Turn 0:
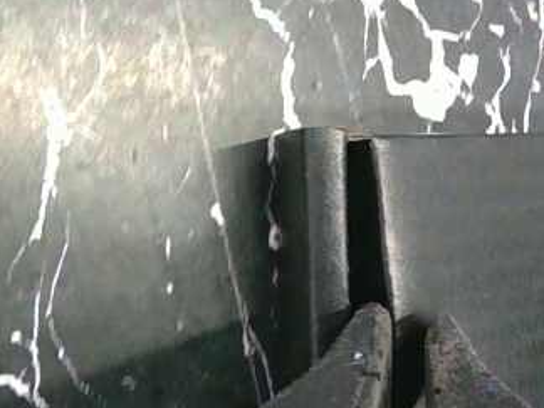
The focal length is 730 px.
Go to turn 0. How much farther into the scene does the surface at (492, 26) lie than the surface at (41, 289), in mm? 47mm
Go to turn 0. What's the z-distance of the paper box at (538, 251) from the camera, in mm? 163mm
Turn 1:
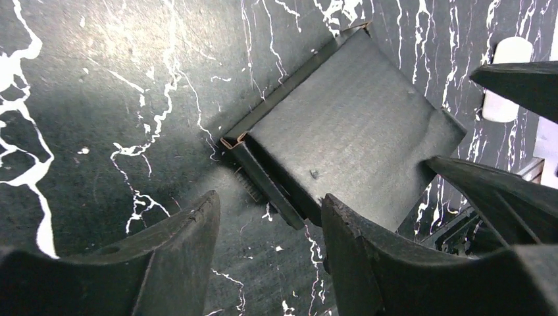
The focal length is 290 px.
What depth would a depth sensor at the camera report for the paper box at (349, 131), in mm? 185mm
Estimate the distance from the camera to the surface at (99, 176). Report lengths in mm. 149mm
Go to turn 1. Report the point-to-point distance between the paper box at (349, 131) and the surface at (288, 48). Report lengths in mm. 72mm
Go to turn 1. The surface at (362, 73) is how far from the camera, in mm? 195mm
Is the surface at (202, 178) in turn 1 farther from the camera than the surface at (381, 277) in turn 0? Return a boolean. true
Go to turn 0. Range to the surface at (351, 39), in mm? 174mm
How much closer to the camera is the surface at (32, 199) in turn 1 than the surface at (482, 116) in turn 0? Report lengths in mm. 57mm
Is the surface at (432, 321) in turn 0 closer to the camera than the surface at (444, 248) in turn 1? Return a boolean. true
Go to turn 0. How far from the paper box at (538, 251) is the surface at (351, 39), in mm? 67mm
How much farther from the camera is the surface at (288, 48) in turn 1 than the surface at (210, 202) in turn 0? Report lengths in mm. 38mm
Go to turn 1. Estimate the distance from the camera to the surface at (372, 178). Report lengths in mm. 187mm
